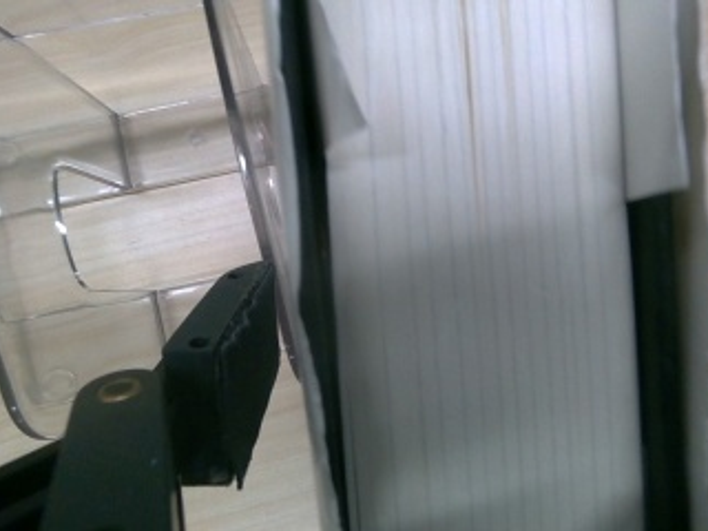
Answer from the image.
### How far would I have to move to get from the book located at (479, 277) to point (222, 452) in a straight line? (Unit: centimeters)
4.8

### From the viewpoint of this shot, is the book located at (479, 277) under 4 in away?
Yes

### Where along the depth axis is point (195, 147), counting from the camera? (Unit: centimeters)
25.8

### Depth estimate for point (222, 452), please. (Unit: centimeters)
7.5

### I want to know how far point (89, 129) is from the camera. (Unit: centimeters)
25.4

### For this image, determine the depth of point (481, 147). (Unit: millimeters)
58

